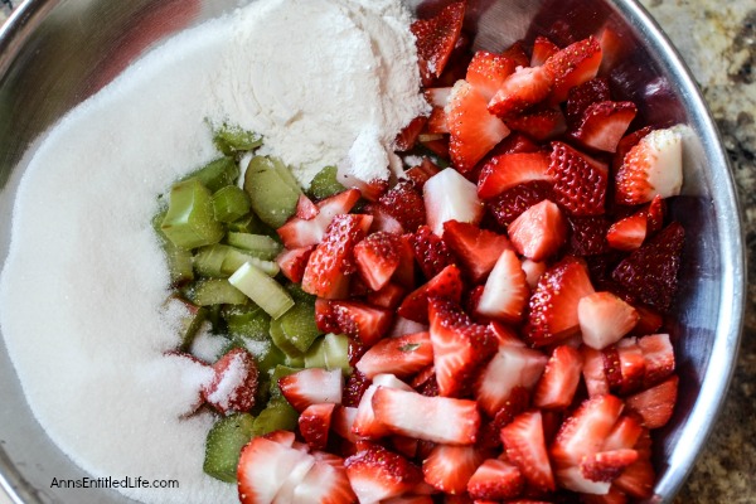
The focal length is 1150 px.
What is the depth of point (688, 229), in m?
0.34
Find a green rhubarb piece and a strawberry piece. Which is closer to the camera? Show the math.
Green rhubarb piece: pixel (270, 190), depth ≈ 36.9 cm
Strawberry piece: pixel (427, 416), depth ≈ 33.0 cm
Compare the depths: 33.0 < 36.9
Answer: strawberry piece
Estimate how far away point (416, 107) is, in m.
0.37
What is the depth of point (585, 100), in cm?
35.5
